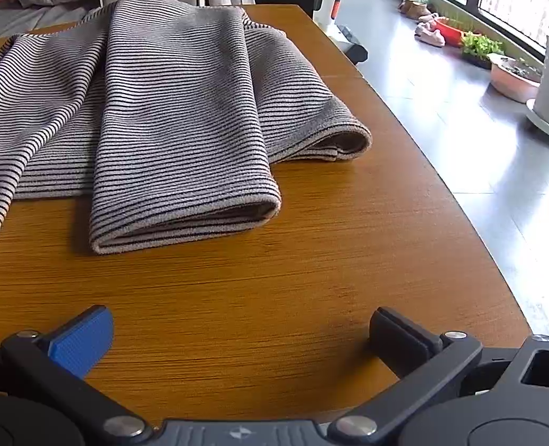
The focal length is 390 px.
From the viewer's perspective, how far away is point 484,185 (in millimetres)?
1144

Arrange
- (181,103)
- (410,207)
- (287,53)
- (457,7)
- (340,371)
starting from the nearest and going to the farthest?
1. (340,371)
2. (410,207)
3. (181,103)
4. (287,53)
5. (457,7)

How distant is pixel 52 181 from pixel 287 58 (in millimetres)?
197

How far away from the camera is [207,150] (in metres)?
0.212

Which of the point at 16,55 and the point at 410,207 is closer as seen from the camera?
the point at 410,207

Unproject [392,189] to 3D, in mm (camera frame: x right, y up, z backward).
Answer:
(69, 19, -223)

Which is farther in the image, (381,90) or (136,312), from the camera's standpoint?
(381,90)

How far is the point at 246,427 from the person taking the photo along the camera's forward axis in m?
0.057

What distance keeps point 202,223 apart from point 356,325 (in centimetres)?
8.4

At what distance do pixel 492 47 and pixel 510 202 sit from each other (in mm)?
1345

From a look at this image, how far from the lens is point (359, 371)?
14.4 cm

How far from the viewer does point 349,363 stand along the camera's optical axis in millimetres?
146

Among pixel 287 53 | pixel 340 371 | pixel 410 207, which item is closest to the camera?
pixel 340 371

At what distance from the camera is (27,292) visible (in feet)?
0.507

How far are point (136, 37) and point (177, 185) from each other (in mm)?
180

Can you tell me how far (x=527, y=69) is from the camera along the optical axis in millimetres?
1680

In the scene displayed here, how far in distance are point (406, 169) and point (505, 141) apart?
4.659ft

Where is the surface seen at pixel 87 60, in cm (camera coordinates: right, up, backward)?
(-14.9, 13.2, -27.3)

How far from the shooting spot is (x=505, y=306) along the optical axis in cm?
16.8

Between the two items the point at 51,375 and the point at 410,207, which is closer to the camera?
the point at 51,375

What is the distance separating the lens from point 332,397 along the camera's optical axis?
0.443ft

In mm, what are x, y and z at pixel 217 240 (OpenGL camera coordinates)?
(-27, -8, -187)

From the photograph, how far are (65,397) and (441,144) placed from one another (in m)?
1.418
